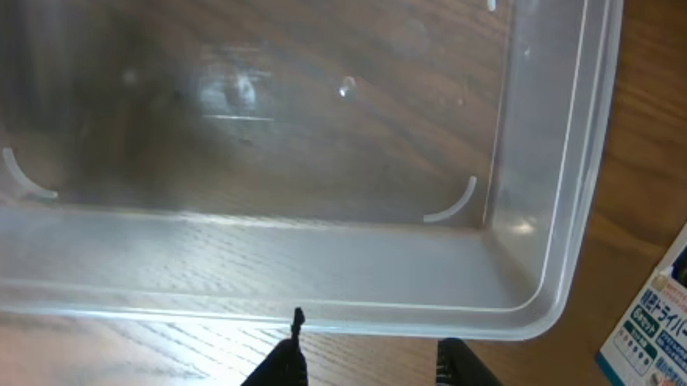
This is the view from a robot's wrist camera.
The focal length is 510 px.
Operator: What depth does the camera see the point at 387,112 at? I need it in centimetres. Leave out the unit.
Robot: 28.1
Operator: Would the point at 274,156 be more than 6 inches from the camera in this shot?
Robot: Yes.
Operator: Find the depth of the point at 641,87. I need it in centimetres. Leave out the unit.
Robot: 26.8
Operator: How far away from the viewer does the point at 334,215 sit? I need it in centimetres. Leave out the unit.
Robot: 29.7
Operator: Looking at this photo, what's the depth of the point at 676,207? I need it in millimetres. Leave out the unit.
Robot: 282
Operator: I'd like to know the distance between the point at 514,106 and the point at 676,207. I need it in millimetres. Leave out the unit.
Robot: 114
